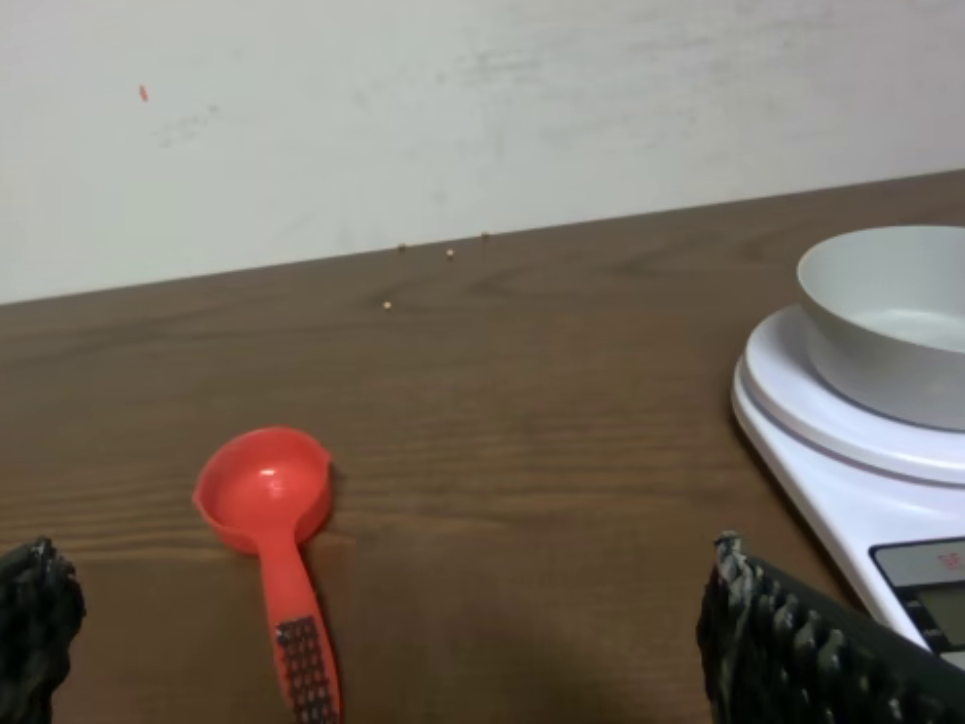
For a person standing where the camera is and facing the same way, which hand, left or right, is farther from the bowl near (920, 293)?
Left

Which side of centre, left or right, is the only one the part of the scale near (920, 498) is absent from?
Left

